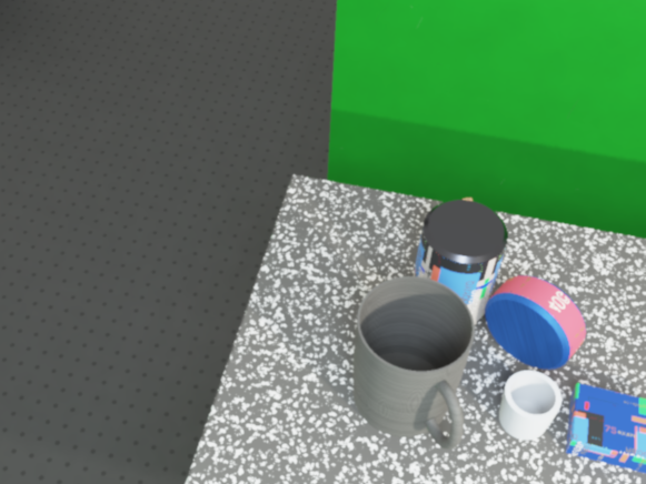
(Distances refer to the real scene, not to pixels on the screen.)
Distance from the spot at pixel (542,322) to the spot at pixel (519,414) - 3.2 inches
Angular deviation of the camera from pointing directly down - 40 degrees
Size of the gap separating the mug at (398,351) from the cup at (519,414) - 1.5 inches
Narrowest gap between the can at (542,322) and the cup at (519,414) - 0.9 inches
